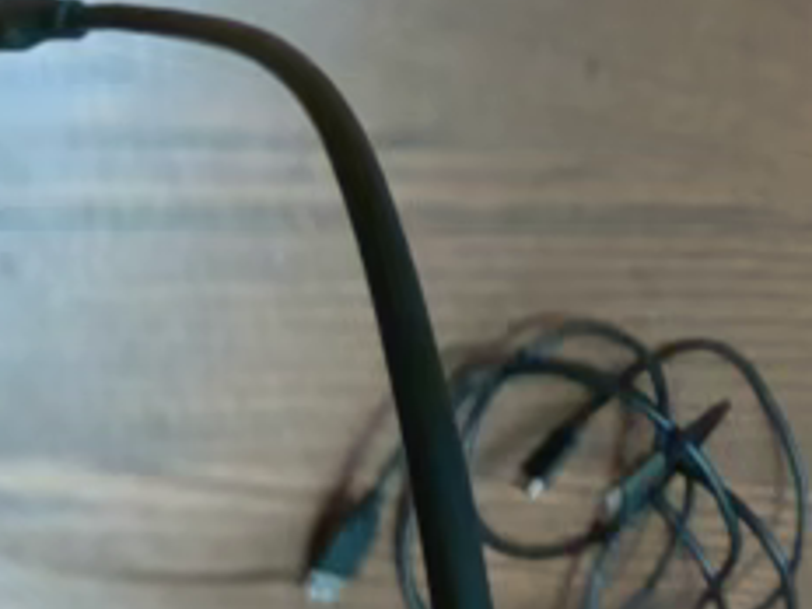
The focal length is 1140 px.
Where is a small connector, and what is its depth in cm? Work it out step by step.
Position in the image: (348, 526)
Opposite edges: (312, 601), (365, 495)
Size in the image = √((365 − 312)² + (601 − 495)²) = 119 px
Physical size ≈ 4.3 cm
Depth = focal length × physical size ÷ size in the image = 1140 × 4.3 ÷ 119 = 41.2 cm
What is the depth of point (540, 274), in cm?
43.0
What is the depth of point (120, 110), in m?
0.333
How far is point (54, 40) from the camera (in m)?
0.316
